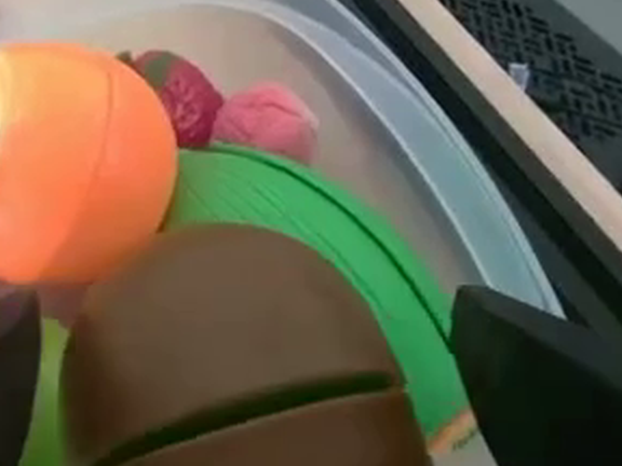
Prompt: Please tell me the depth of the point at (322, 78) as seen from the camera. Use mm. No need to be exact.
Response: Around 228mm.

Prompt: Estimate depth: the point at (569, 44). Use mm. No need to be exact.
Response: Around 599mm.

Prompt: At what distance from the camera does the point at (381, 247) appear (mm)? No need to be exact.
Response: Around 138mm.

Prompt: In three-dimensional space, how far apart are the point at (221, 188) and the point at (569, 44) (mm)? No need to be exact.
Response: Around 526mm.

